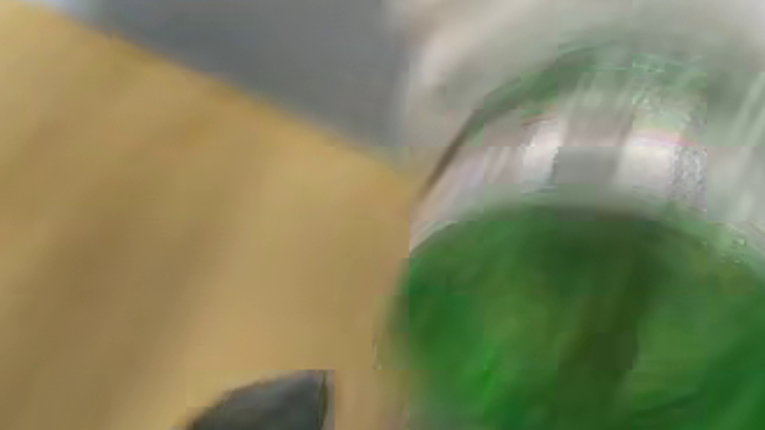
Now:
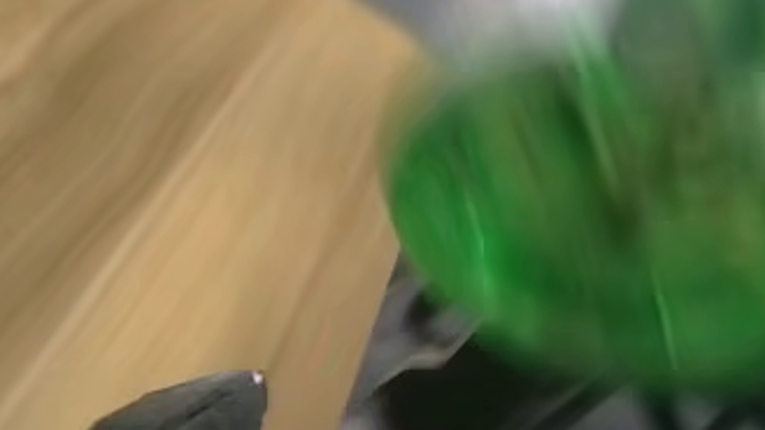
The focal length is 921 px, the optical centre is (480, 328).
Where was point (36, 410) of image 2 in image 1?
out of view
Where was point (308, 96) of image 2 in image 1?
[292, 245]
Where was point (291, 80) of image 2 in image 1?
[275, 232]
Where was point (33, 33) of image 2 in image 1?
[32, 232]
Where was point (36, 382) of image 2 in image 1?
out of view
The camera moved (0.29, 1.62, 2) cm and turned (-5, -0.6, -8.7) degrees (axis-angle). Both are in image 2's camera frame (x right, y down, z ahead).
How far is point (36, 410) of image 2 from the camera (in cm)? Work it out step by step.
Same point in image 1: out of view, so can't triangulate
Depth by eye ≈ 27.4 cm
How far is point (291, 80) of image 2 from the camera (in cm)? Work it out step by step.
Same point in image 1: (275, 232)
Lens distortion: small
With the camera's turn undone = (275, 232) rotated by (5, 0.6, 8.7) degrees = (305, 121)
Disparity in y = 121 - 80 = 41 px
Pixels from centre = 121 - 328 = -207 px
Depth = (focal length × move down - pixels from centre × move ahead) / disparity = (921 × 1.62 - (-207) × 2) / 41 = (1492.02 - (-414)) / 41 = 1906.02 / 41 = 46.5 cm
